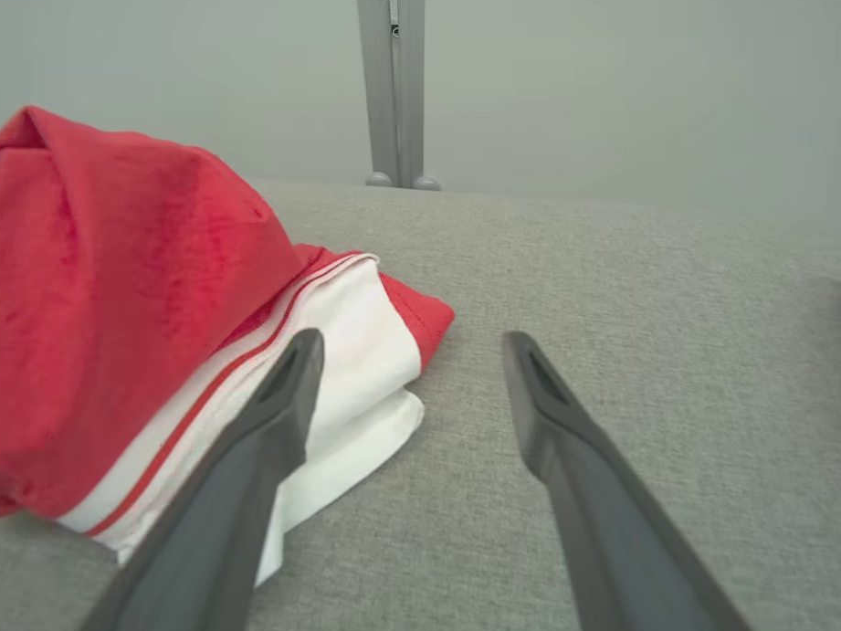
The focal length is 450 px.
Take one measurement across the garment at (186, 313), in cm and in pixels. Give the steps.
Real span: about 13.5 cm
Opposite edges: (62, 525), (257, 193)
Span in pixels = sqrt((257 - 62)^2 + (525 - 193)^2) = 385 px
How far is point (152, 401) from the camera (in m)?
0.147
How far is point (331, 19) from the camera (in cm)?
53.9
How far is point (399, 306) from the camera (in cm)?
20.7
